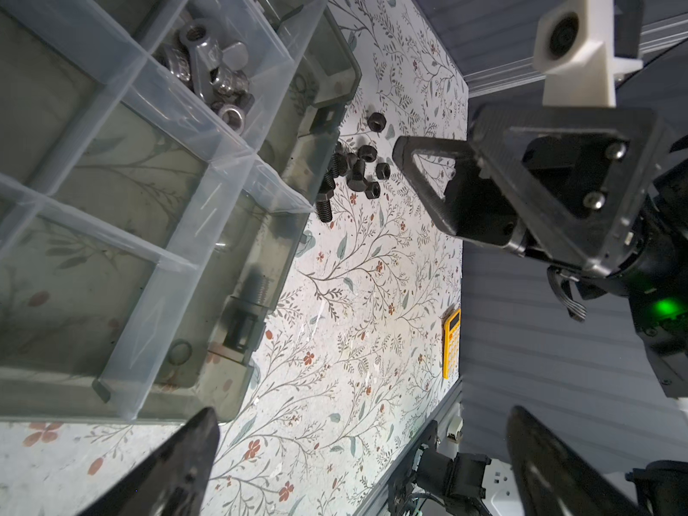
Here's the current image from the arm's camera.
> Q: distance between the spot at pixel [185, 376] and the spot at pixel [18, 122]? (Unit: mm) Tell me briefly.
roughly 160 millimetres
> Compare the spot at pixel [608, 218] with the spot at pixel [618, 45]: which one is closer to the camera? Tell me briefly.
It looks like the spot at pixel [608, 218] is nearer.
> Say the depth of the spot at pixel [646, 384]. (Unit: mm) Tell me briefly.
The spot at pixel [646, 384] sits about 555 millimetres away.
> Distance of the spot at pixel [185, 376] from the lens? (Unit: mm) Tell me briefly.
Looks like 215 millimetres.
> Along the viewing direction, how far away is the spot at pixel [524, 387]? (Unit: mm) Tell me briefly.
Its depth is about 696 millimetres.
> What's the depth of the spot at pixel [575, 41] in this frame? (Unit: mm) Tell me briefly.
Approximately 151 millimetres.
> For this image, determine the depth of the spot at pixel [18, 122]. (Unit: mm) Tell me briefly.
Depth: 149 millimetres.
